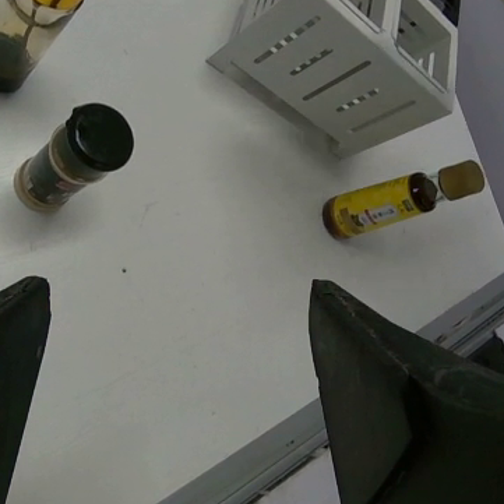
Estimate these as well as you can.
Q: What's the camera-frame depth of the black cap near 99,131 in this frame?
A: 31.0 centimeters
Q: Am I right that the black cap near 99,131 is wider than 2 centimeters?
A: yes
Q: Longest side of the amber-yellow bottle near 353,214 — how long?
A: 15.5 centimeters
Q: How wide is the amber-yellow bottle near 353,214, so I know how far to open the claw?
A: 3.5 centimeters
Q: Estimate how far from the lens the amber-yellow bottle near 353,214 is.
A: 52.4 centimeters
